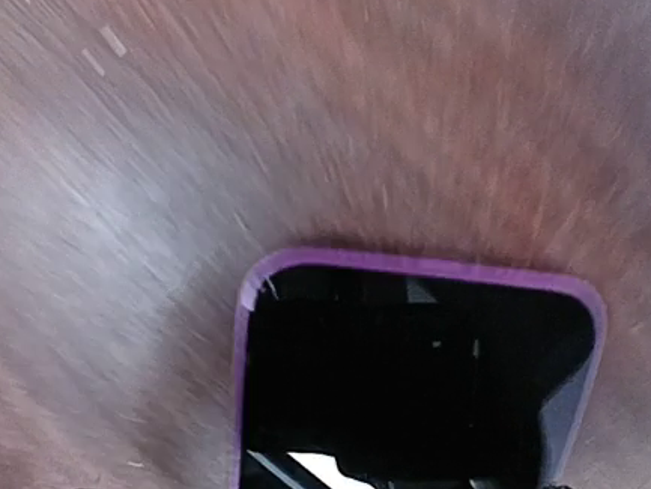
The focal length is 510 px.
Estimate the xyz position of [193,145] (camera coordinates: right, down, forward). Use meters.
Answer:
(-0.025, -0.019, 0.093)

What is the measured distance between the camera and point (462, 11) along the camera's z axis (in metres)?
0.086

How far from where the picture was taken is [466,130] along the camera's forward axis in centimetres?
9.1

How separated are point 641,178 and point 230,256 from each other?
3.35 inches

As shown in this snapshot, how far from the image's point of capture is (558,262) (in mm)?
95

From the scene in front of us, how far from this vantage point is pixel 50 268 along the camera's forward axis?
99 mm

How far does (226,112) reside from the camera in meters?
0.092

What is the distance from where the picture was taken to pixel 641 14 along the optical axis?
0.084 m

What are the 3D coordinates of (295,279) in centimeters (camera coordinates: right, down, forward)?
(-0.6, 0.7, 9.7)

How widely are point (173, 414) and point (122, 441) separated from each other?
0.017 meters

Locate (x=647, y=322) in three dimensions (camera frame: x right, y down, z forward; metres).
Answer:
(0.072, 0.017, 0.097)

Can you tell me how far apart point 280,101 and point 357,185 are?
21 mm

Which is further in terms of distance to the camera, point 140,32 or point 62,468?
point 62,468

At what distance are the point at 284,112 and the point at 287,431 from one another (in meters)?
0.066

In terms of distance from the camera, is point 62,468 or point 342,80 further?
point 62,468

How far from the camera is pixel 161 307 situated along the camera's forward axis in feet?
0.328

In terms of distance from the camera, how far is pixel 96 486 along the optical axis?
0.111 m

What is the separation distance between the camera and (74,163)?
3.72 inches

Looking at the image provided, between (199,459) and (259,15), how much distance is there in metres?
0.095

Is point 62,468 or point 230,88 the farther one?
point 62,468

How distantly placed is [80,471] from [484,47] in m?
0.134
